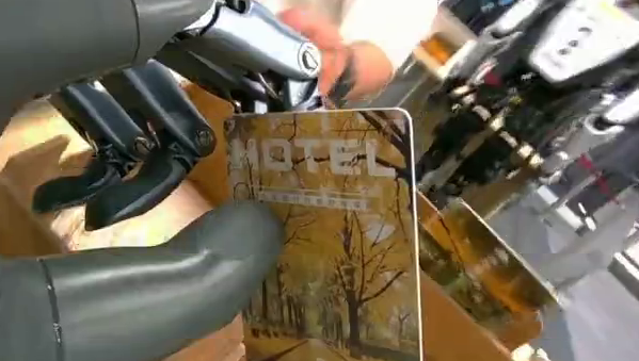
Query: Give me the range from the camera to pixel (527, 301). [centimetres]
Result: 21.3
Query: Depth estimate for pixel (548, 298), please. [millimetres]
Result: 210
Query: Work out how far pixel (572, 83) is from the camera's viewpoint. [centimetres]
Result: 219.8
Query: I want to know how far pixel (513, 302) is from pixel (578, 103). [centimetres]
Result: 232.1
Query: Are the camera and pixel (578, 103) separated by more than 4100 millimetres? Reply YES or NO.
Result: NO.
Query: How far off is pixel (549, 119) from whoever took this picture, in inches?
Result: 90.6
